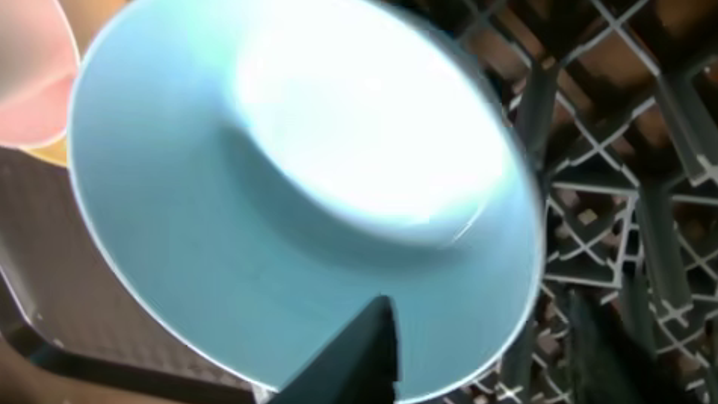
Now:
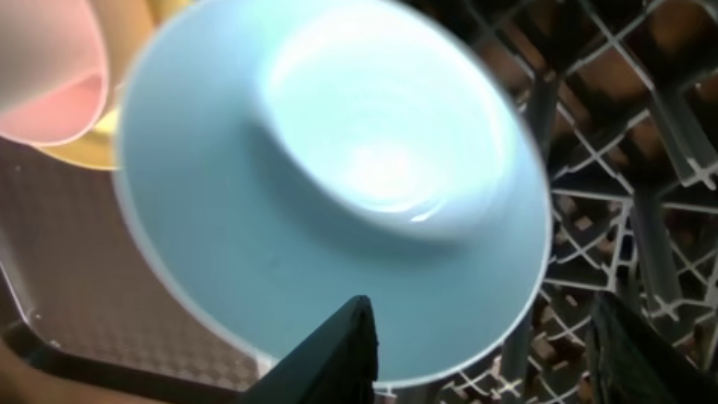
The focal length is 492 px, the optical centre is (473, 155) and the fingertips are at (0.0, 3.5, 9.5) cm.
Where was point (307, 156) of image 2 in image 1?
[288, 161]
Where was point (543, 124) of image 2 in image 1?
[540, 117]
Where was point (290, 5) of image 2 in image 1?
out of view
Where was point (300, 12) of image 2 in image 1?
[262, 6]
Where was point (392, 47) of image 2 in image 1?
[366, 41]
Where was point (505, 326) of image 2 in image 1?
[503, 339]
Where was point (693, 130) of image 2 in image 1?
[701, 119]
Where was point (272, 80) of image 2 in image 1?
[243, 79]
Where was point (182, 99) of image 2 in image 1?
[135, 103]
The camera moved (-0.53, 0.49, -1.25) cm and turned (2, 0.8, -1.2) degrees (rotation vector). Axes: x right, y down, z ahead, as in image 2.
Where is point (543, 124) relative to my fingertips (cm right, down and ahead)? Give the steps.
Same point in image 1: (540, 117)
Lens distortion: small, but the point shifts too little to triangulate reliably
Depth ≈ 21.6 cm
Right of the camera = (x - centre x) * depth / focal length = (543 - 473) * 21.6 / 492 = 3.1 cm
Down from the camera = (y - centre y) * depth / focal length = (124 - 155) * 21.6 / 492 = -1.4 cm
From the fingertips = (right, down, depth) - fingertips = (3.1, -1.4, 21.6) - (0.0, 3.5, 9.5) = (3.1, -4.9, 12.1) cm
Would the fingertips close on that exact spot? no
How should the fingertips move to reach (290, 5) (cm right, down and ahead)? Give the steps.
Same point in image 1: out of view, so can't triangulate
Depth ≈ 13.0 cm
Right of the camera = (x - centre x) * depth / focal length = (290 - 473) * 13.0 / 492 = -4.8 cm
Down from the camera = (y - centre y) * depth / focal length = (5 - 155) * 13.0 / 492 = -4.0 cm
From the fingertips = (right, down, depth) - fingertips = (-4.8, -4.0, 13.0) - (0.0, 3.5, 9.5) = (-4.8, -7.5, 3.5) cm
Would the fingertips close on that exact spot? no
